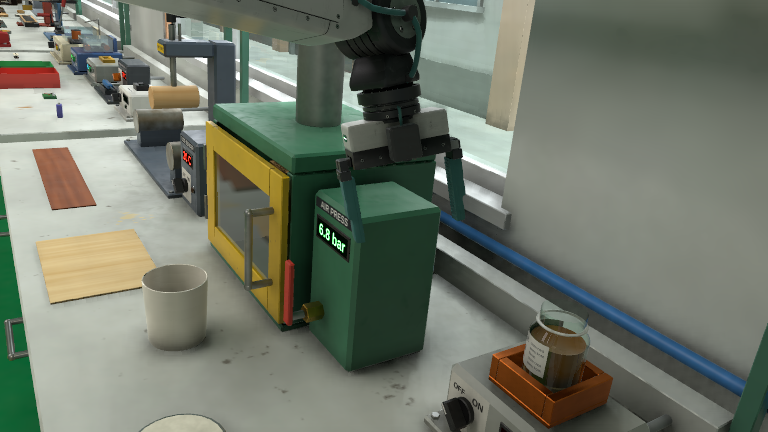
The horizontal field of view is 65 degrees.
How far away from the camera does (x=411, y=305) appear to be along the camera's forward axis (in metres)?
0.89

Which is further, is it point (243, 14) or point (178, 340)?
point (178, 340)

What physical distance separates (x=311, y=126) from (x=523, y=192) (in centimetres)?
39.4

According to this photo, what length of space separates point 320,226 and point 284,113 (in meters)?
0.32

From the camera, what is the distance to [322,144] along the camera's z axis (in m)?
0.93

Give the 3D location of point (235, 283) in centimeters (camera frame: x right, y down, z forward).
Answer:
(-26.8, 12.2, 109.5)

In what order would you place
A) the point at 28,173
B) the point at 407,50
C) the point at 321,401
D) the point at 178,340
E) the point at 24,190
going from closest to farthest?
the point at 407,50 → the point at 321,401 → the point at 178,340 → the point at 24,190 → the point at 28,173

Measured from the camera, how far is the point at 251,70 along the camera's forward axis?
225.5 cm

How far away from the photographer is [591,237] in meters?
0.97

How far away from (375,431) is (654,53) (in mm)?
636

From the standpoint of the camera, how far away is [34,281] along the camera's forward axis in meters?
1.04

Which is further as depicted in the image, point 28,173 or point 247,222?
point 28,173

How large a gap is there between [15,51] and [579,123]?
3.46 m

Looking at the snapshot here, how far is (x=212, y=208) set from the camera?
1170 millimetres

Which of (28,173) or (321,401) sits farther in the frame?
(28,173)

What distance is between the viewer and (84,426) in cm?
73.2

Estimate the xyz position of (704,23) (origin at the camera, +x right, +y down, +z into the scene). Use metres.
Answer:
(0.412, -0.248, 0.781)

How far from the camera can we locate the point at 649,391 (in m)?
0.82

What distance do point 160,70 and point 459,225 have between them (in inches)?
84.78

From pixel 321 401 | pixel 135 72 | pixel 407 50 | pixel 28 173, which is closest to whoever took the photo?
pixel 407 50

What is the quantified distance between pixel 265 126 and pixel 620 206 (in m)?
0.58

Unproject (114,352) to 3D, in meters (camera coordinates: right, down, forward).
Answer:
(-0.388, 0.197, 0.874)

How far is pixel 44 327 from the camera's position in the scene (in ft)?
3.01
